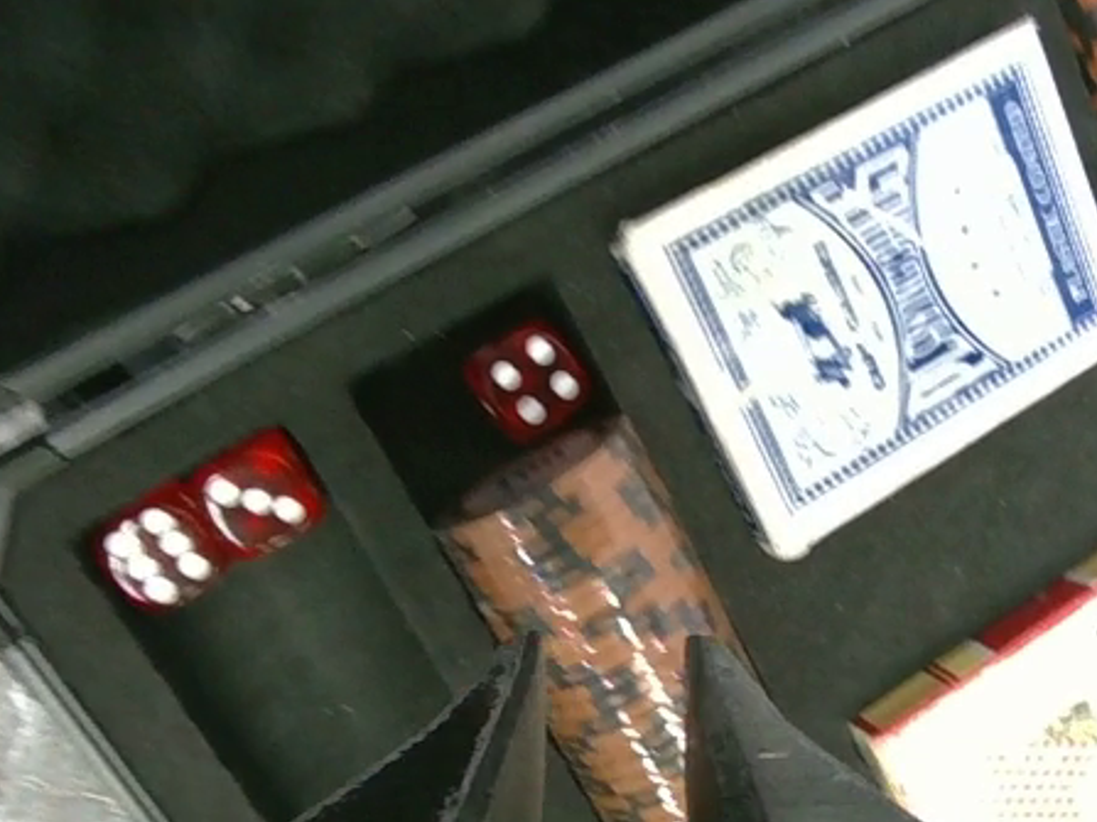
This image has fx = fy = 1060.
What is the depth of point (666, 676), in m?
0.184
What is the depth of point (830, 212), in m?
0.189
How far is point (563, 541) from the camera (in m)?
0.176
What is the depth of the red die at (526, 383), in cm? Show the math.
Actual size: about 1.9 cm
Edge pixels: (487, 409), (573, 352)
Apparent size = sqrt((573 - 487)^2 + (409 - 352)^2) = 103 px
Distance from the camera = focal length * actual size / apparent size = 1060 * 1.9 / 103 = 19.6 cm
